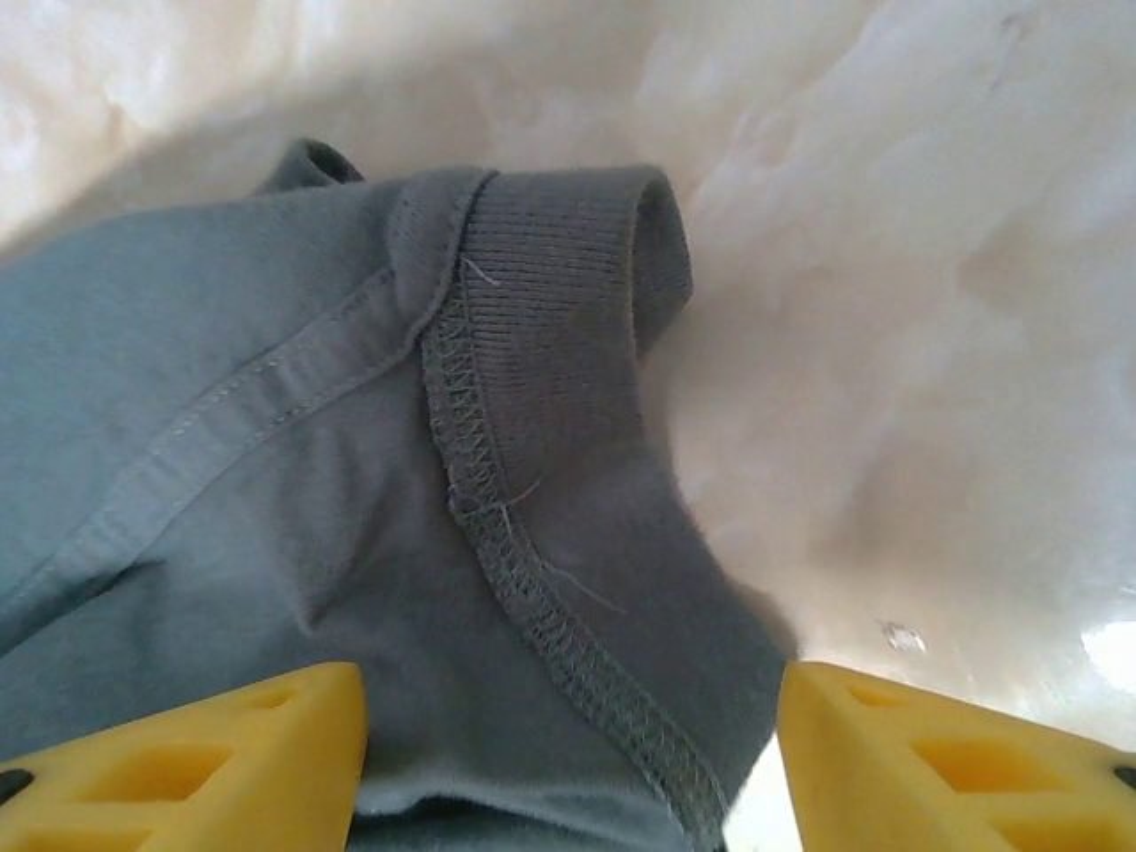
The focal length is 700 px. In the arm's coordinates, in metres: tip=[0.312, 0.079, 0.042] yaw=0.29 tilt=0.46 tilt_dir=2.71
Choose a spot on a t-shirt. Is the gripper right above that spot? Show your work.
T-shirt: pixel (322, 418)
Spot straight below the gripper: (598, 660)
Error right in the image ≈ -0.041 m
Error up in the image ≈ 0.036 m
Image right, in the arm's axes = (cos(yaw), sin(yaw)) = (cos(0.29), sin(0.29)) = (0.958, 0.286)
Image up, in the arm's axes = (-sin(yaw), cos(yaw)) = (-0.286, 0.958)
Move = error right · image right + error up · image up = -0.041 · (0.958, 0.286) + 0.036 · (-0.286, 0.958) = (-0.050, 0.023) m
Target = tip + move = (0.312, 0.079) + (-0.050, 0.023) = (0.262, 0.102) m
Length of the move = √((-0.050)² + 0.023²) = 0.055 m
Lined up (within 0.02 m)? 0.055 ≥ 0.02, so no
